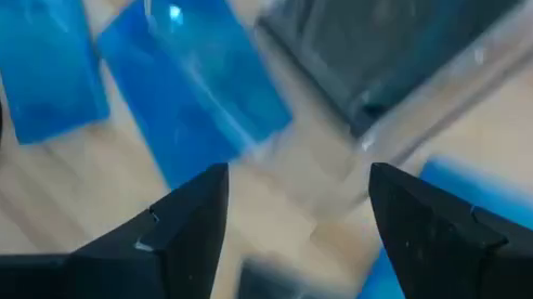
**From where this photo was taken, how far away is the blue case located at (48, 60)?**
37 centimeters.

**Please say whether the blue case located at (48, 60) lies to the right of the robot's hand.**
No.

